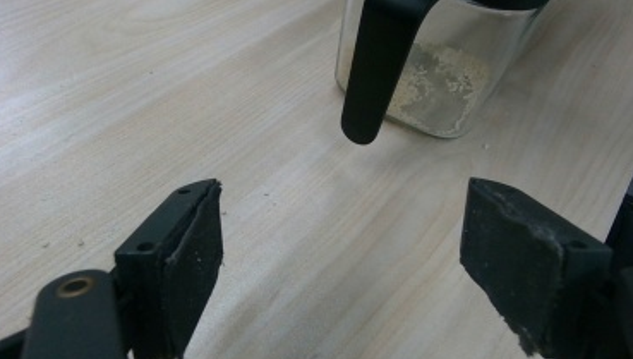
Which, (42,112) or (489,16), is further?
(42,112)

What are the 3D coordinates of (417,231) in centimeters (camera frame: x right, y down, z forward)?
(4.0, 2.0, 14.7)

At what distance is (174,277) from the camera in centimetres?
6.9

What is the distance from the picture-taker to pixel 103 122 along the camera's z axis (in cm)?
16.7

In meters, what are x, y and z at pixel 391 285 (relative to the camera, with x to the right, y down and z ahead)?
(0.027, 0.038, 0.133)

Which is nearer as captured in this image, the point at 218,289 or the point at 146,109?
the point at 218,289

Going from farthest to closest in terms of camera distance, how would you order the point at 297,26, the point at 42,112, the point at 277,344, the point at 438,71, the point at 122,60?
the point at 297,26
the point at 122,60
the point at 42,112
the point at 438,71
the point at 277,344

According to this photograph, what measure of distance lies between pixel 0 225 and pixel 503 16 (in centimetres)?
19.2

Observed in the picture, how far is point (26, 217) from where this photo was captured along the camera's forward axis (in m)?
0.138

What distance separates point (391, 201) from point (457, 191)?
30 millimetres

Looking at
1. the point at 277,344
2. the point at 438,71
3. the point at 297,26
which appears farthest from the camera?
the point at 297,26

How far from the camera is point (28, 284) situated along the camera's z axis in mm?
124

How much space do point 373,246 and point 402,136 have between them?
59 mm

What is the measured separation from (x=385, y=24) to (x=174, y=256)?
8.8 centimetres

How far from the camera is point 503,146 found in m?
0.176

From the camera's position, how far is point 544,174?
0.168 meters

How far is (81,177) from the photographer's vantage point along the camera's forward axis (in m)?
0.150

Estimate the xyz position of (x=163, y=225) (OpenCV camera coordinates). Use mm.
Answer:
(-30, 9, 73)

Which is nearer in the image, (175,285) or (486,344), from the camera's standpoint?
(175,285)

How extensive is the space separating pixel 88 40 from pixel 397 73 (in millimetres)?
175

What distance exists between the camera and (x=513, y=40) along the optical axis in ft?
0.429

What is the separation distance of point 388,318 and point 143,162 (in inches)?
4.55

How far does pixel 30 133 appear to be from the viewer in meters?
0.160
